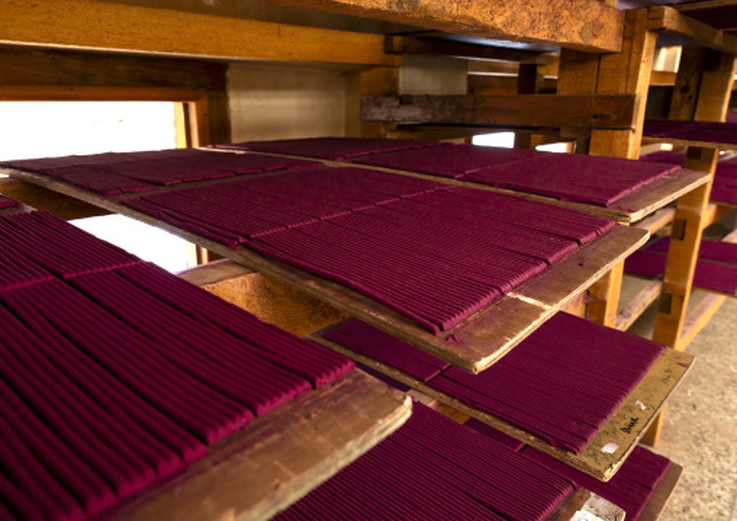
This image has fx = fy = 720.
The physical width of the wooden beam near [504, 109] comes out to six centimetres.
The estimated distance from the vertical wooden support near [614, 142] to the wooden beam near [504, 109] is twenty-eight centimetres.
The actual distance between the wooden drying tray near [620, 209] and the wooden plank near [608, 434] is close to thirty-six centimetres.
